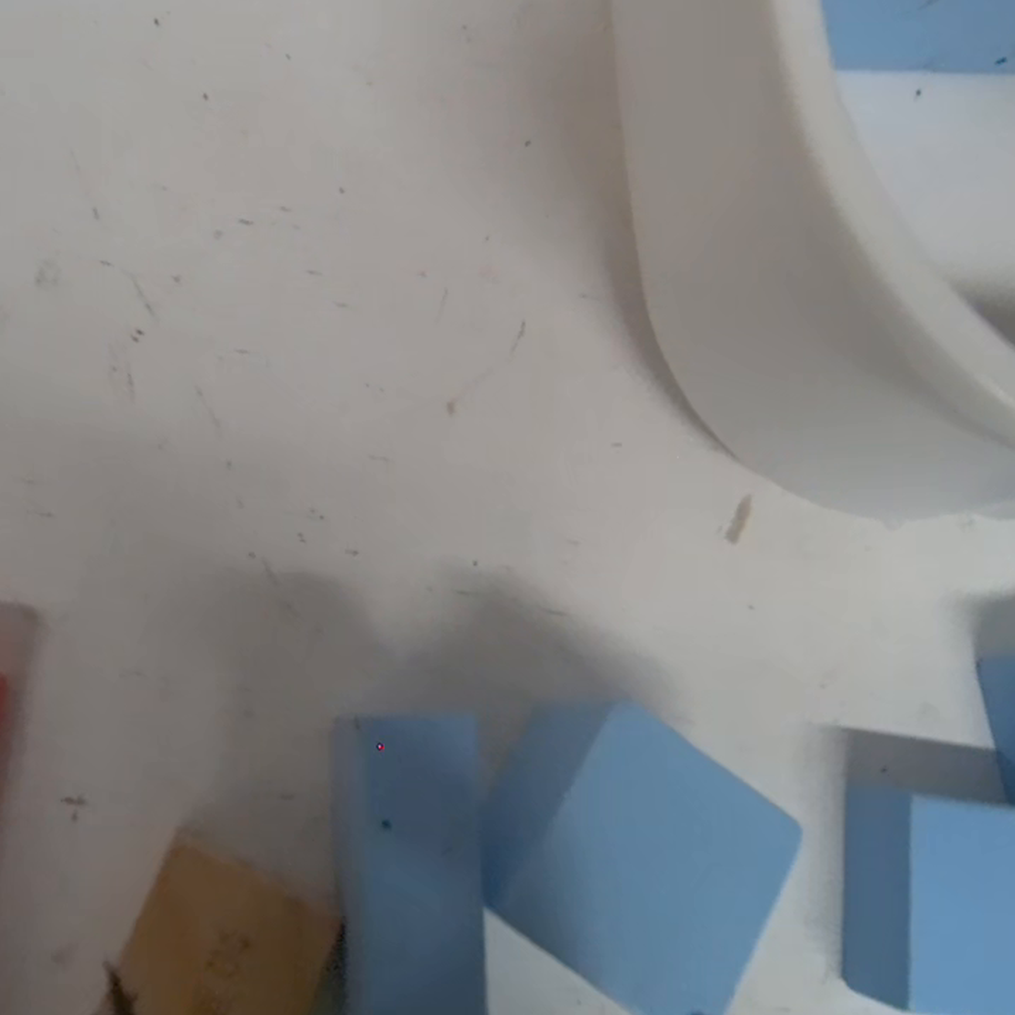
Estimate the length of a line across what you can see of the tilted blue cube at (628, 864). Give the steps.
True span ≈ 2.9 cm
Opposite edges: (559, 960), (707, 757)
Apparent span = √((707 - 559)² + (960 - 757)²) = 251 px
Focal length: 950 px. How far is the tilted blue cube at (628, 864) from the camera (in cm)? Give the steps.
Distance from the camera = focal length · true span / apparent span = 950 · 2.9 / 251 = 11.0 cm
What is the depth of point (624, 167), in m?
0.167
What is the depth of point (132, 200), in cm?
15.1
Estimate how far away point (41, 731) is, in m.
0.135
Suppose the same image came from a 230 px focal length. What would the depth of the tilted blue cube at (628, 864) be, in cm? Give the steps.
Distance from the camera = focal length · true span / apparent span = 230 · 2.9 / 251 = 2.7 cm
